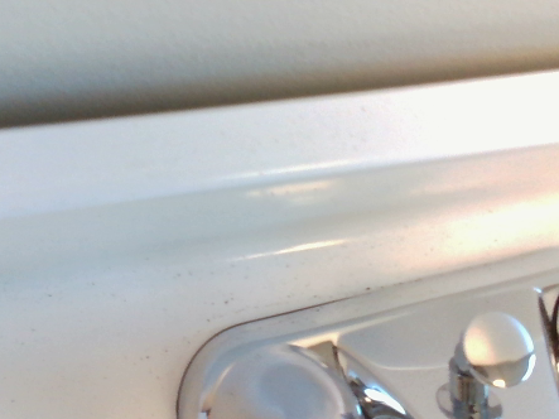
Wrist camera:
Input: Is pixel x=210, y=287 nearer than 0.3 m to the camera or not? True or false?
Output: True.
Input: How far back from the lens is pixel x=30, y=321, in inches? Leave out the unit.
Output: 8.6
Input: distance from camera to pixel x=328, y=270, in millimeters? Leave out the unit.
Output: 242
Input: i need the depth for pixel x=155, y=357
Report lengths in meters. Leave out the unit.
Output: 0.232
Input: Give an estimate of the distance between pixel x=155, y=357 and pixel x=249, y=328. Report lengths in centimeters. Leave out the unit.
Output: 3.0
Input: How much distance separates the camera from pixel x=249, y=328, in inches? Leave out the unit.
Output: 9.3
